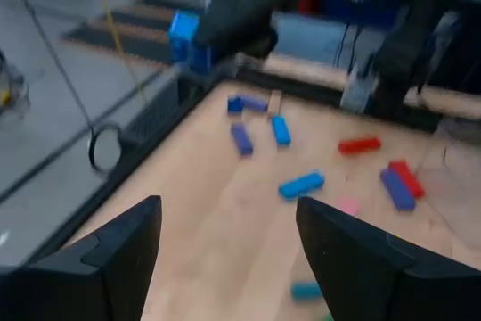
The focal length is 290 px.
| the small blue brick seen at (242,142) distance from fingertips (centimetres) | 44.3 |
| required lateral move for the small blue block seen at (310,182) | right |
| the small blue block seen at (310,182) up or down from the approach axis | down |
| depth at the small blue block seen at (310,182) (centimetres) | 47.0 |
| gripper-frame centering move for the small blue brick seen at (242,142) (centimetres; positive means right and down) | [6.3, 9.3] |
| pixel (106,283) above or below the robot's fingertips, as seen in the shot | below |
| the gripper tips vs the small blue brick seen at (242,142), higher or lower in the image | lower |
